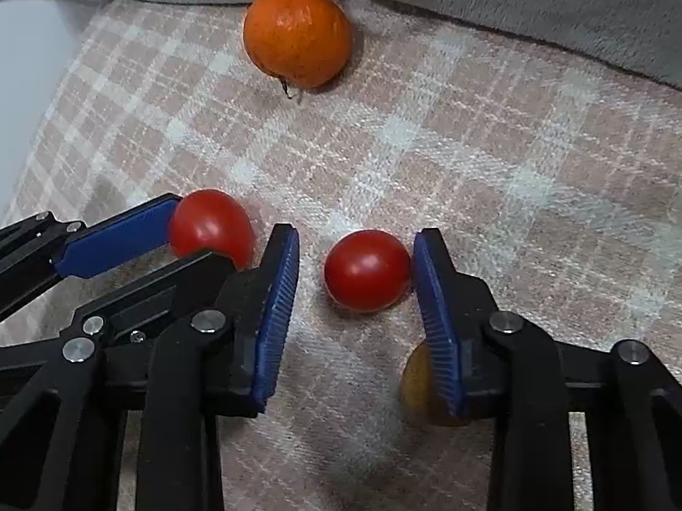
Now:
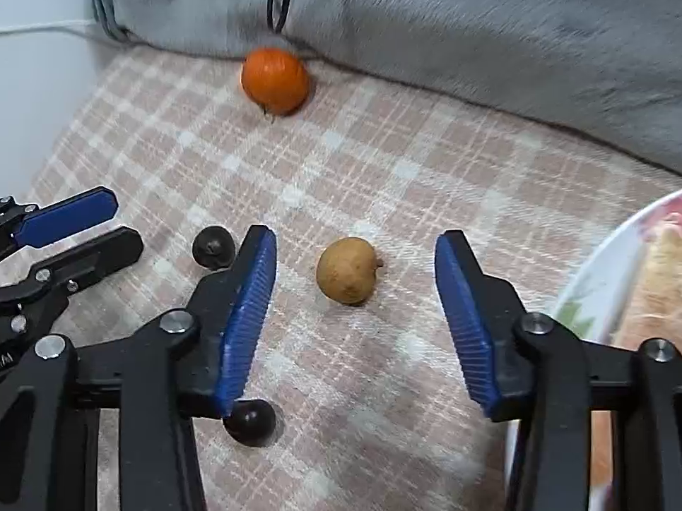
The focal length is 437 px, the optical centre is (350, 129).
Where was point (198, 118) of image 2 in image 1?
[192, 98]
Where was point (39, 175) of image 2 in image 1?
[19, 181]
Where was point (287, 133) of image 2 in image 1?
[324, 121]
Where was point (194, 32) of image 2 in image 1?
out of view
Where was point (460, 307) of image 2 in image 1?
on the gripper
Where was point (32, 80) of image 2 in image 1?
out of view
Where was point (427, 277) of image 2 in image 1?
hidden
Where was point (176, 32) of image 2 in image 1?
out of view
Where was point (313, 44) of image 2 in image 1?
out of view
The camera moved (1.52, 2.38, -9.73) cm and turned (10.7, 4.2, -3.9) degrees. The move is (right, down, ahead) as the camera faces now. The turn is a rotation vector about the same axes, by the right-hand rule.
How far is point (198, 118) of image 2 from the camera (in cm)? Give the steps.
In image 1: (192, 98)
Lens distortion: too large to triangulate
Depth by eye ≈ 29.0 cm
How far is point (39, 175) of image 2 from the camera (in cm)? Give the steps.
In image 1: (19, 181)
Lens distortion: too large to triangulate
Depth by eye ≈ 33.1 cm
